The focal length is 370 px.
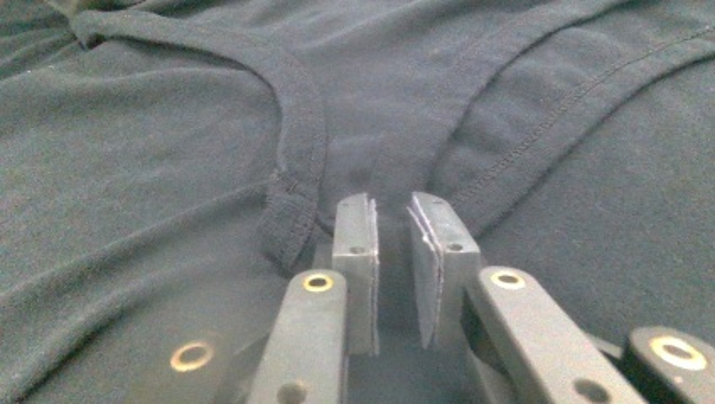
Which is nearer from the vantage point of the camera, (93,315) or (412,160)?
(93,315)

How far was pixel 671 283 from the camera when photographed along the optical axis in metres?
0.11

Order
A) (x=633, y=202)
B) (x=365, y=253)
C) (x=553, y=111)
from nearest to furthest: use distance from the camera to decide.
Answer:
(x=365, y=253)
(x=633, y=202)
(x=553, y=111)

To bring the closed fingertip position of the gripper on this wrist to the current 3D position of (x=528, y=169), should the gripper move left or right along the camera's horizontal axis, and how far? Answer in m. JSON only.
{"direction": "right", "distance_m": 0.052}

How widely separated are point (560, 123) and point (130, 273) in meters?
0.15

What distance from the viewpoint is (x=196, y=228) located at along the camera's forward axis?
102mm

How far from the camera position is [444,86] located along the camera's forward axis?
152 millimetres

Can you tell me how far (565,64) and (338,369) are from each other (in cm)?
16.5

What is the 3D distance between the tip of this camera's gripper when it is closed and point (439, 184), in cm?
2.5

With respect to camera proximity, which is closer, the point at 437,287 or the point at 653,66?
the point at 437,287

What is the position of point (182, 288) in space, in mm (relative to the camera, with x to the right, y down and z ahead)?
(-44, 22, 94)

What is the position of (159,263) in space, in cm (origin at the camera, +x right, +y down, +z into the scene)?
(-5.3, 1.6, 9.8)

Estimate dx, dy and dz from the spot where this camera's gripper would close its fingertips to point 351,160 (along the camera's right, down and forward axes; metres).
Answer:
(-0.010, -0.022, 0.005)

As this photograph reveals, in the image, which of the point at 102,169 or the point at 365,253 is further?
the point at 102,169

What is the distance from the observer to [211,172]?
119 millimetres

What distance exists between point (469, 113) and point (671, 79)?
0.290 ft

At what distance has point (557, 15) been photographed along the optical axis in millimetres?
169

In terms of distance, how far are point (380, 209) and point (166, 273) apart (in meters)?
0.06

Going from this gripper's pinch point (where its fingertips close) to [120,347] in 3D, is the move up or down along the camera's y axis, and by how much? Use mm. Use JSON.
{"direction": "down", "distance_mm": 27}

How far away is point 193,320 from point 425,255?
59 millimetres

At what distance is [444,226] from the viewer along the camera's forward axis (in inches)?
3.31

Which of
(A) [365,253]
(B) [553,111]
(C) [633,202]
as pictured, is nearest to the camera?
(A) [365,253]

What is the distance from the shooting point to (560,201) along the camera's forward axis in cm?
12.3

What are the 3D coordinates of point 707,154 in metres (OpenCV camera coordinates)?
(0.127, -0.018, 0.131)

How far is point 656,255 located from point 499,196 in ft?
0.16

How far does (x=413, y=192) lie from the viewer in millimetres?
103

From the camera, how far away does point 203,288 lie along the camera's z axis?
94 mm
